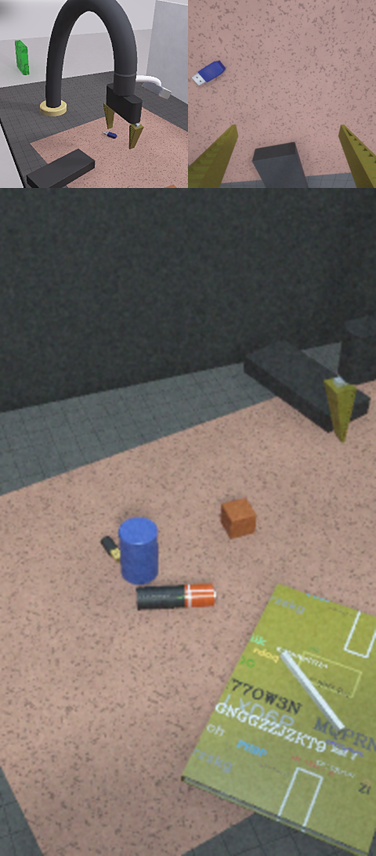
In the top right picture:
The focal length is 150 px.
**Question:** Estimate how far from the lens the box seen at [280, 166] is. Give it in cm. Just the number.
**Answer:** 21.3

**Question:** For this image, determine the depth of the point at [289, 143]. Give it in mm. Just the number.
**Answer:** 222

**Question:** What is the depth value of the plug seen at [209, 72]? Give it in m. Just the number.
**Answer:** 0.167

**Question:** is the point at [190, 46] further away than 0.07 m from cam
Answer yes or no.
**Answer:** Yes

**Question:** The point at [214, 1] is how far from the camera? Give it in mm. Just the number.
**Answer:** 143

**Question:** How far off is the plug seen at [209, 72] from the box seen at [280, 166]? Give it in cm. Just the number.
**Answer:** 15.7

